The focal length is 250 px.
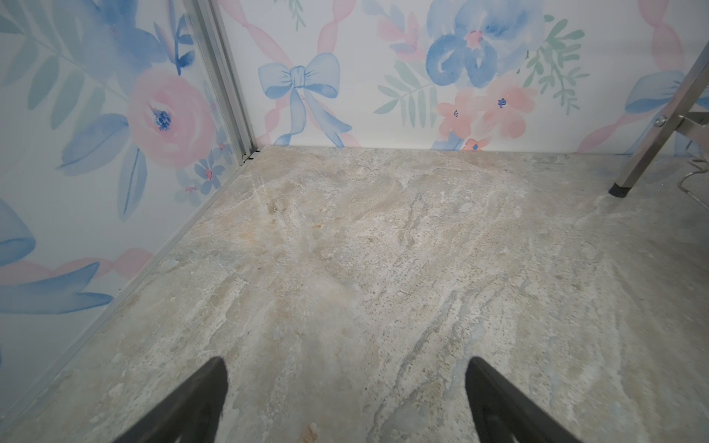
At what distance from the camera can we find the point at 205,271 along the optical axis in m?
0.248

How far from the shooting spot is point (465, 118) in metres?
0.415

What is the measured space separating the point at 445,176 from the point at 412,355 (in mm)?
248

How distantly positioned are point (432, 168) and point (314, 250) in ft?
0.719

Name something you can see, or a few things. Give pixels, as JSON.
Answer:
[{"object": "rack leg", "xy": [652, 146]}]

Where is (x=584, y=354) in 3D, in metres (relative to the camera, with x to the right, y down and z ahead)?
(0.167, 0.084, 0.176)

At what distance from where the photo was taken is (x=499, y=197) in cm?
31.0

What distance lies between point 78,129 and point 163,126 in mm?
100

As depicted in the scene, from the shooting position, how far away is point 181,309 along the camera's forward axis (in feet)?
0.716

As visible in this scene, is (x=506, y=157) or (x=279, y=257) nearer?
(x=279, y=257)

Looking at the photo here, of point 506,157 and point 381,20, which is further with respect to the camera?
point 506,157

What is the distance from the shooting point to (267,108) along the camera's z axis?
0.459 metres

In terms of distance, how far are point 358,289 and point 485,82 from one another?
1.198 ft

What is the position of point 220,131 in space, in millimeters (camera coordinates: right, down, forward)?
(-231, -159, 444)

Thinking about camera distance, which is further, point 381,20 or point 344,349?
point 381,20

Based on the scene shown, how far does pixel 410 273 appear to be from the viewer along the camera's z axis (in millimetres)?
234

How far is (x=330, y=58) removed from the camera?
396 millimetres

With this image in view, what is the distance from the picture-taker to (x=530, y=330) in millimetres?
190
